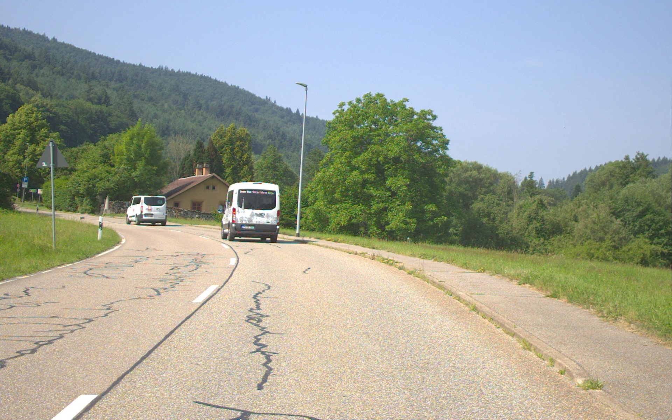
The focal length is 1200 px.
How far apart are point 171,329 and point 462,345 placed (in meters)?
3.37

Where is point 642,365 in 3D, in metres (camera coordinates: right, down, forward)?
(2.73, 1.41, 10.62)

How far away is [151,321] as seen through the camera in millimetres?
14485

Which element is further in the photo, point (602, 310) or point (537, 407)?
point (602, 310)

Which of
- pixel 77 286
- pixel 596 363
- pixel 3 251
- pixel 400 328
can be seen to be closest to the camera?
pixel 596 363

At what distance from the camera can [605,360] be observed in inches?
426

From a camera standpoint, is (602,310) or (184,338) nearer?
(184,338)

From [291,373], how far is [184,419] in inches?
91.2

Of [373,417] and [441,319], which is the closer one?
[373,417]

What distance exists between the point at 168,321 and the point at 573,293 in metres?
6.53

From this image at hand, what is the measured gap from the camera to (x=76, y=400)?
29.1ft

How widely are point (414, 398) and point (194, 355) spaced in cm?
309

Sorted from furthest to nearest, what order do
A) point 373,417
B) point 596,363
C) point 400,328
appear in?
point 400,328
point 596,363
point 373,417

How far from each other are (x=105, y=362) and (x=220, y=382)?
1512 millimetres

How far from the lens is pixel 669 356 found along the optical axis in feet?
37.7

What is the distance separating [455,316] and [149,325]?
403cm

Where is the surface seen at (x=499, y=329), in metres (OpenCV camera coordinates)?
(1.93, 1.43, 14.02)

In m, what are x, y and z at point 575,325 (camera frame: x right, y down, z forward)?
(2.79, 1.37, 13.87)

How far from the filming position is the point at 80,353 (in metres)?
11.4

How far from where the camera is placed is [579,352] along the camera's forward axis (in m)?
11.2

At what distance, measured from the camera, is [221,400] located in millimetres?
8960

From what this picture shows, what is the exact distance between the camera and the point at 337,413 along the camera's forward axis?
8.41 metres

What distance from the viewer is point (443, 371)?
10.5 metres
